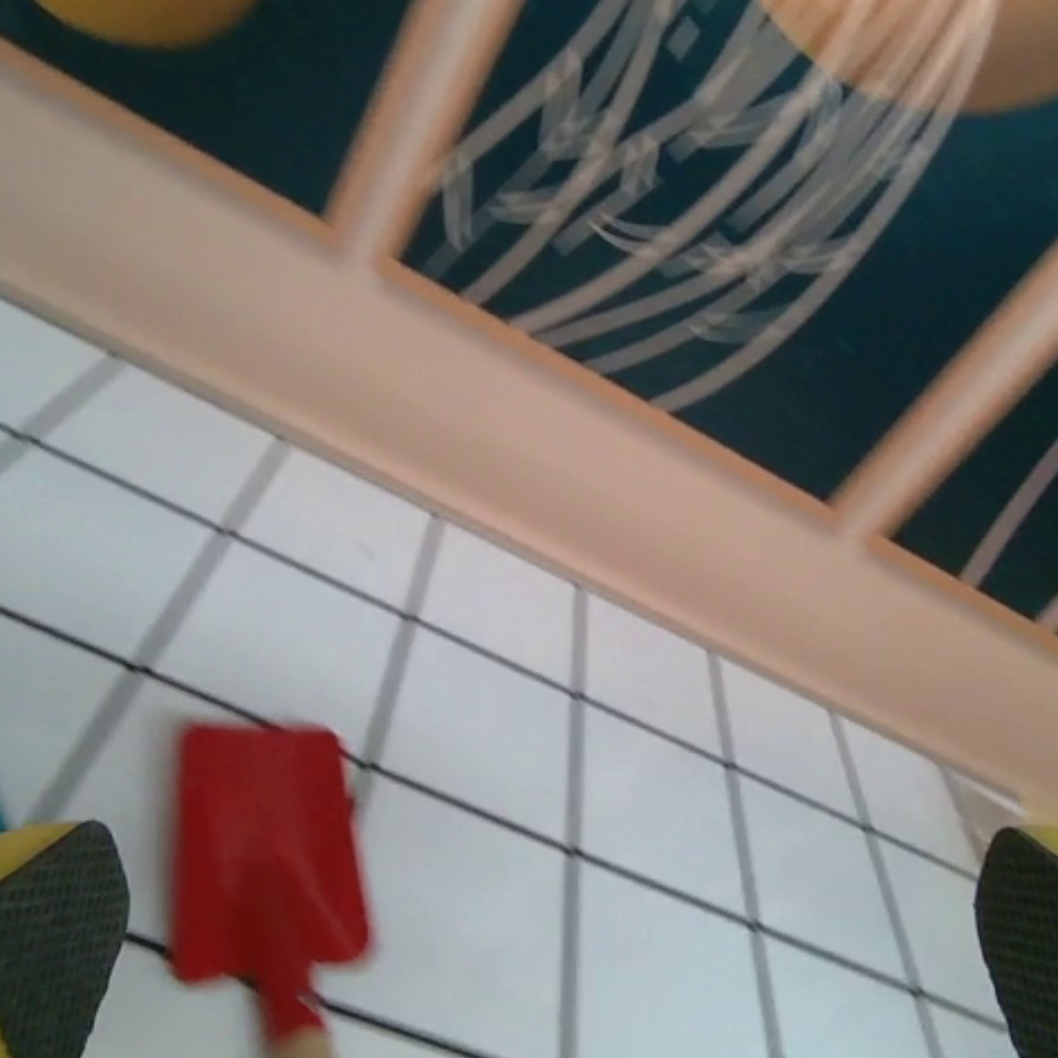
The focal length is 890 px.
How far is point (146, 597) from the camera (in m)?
0.377
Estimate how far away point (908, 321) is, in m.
0.498
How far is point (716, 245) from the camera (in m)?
0.482
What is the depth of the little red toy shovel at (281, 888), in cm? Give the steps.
Real size ≈ 6.5 cm
Edge pixels: (171, 888), (362, 888)
Apparent size = 362 - 171 = 191 px
Distance = focal length × real size / apparent size = 890 × 6.5 / 191 = 30.3 cm
